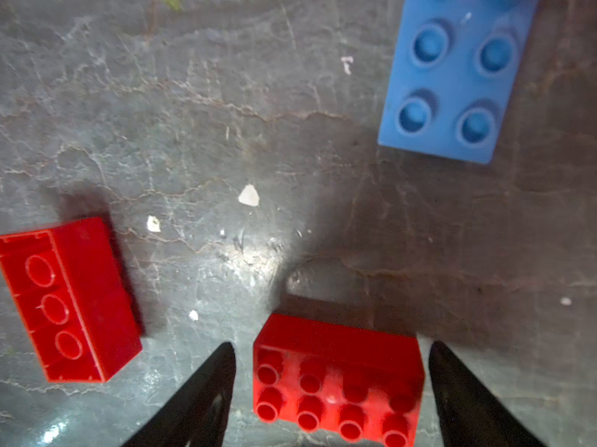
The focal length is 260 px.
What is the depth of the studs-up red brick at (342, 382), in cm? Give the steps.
Physical size ≈ 6.1 cm
Endpoints: (253, 367), (421, 396)
Size in the image = √((421 - 253)² + (396 - 367)²) = 170 px
Depth = focal length × physical size / size in the image = 260 × 6.1 / 170 = 9.3 cm
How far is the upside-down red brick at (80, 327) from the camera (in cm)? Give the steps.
Physical size ≈ 6.4 cm
Endpoints: (48, 228), (98, 382)
Size in the image = √((98 - 48)² + (382 - 228)²) = 162 px
Depth = focal length × physical size / size in the image = 260 × 6.4 / 162 = 10.3 cm
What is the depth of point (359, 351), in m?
0.098
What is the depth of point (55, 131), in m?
0.112
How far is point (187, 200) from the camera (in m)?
0.110
